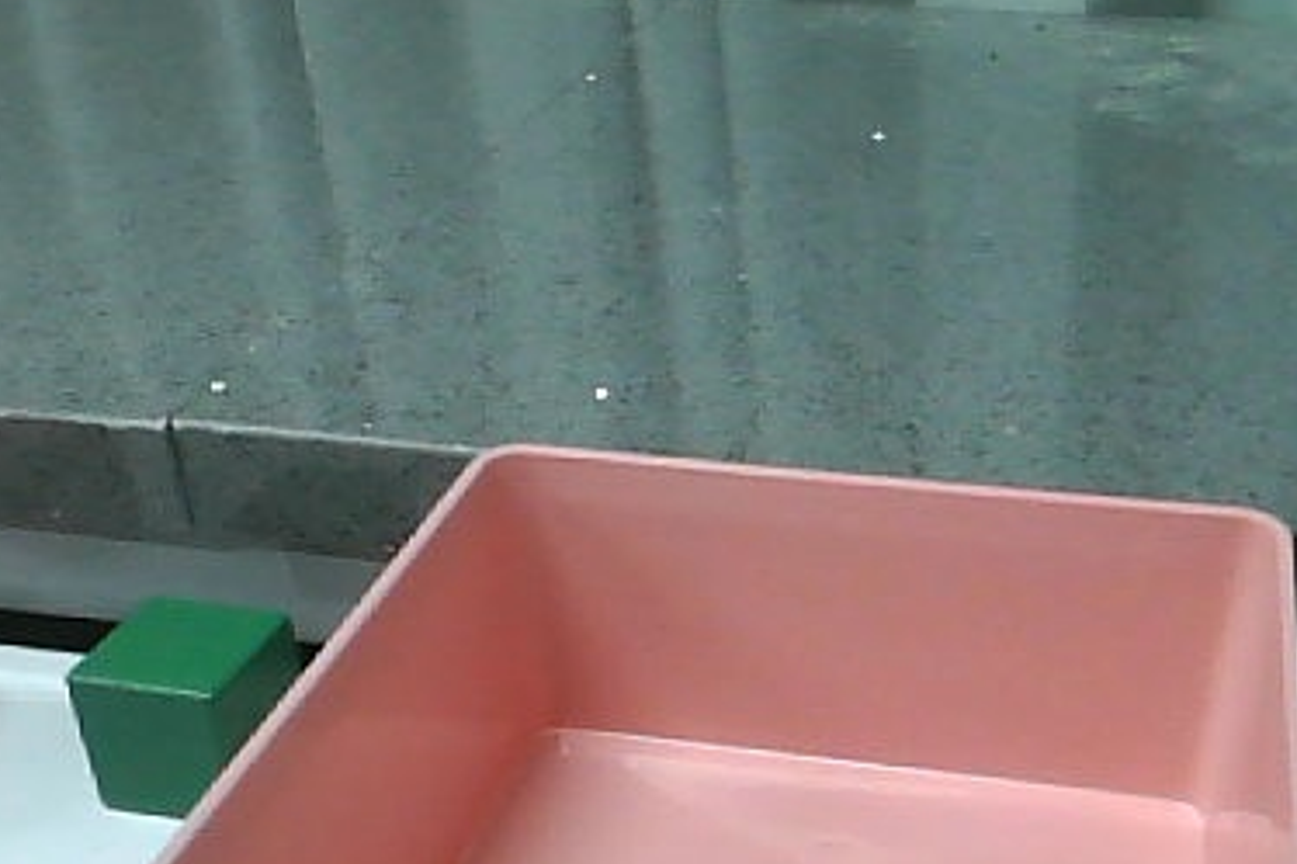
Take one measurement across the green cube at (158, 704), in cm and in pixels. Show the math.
Physical size ≈ 6.7 cm
Opposite edges: (98, 780), (237, 607)
Size in pixels = √((237 - 98)² + (780 - 607)²) = 222 px
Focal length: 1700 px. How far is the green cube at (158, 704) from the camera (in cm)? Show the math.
Depth = focal length × physical size / size in pixels = 1700 × 6.7 / 222 = 51.3 cm
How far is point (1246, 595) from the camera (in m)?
0.490
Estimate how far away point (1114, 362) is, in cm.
60.2
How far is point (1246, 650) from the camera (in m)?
0.486
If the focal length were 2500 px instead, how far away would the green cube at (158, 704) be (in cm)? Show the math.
Depth = focal length × physical size / size in pixels = 2500 × 6.7 / 222 = 75.5 cm
